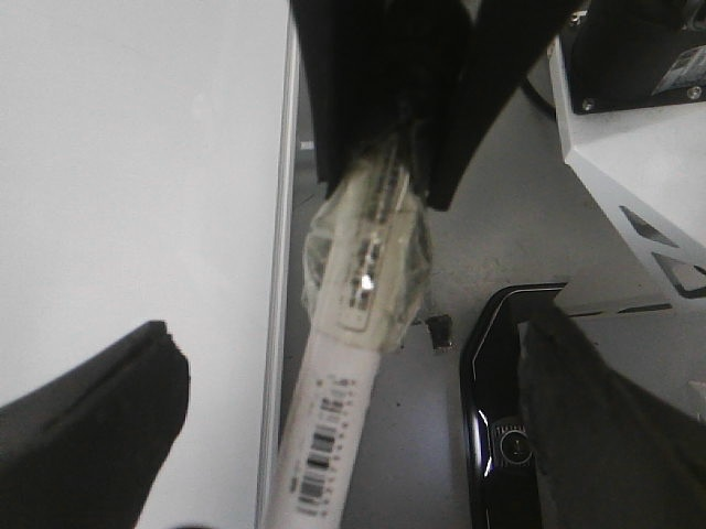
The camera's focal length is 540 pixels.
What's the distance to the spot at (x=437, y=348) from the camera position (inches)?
40.0 inches
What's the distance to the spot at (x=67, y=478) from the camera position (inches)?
2.9 inches
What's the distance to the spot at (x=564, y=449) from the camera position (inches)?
3.9 inches
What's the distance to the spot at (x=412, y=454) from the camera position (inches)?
38.1 inches
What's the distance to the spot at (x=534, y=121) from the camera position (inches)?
45.3 inches
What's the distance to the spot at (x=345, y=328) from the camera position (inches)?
4.2 inches
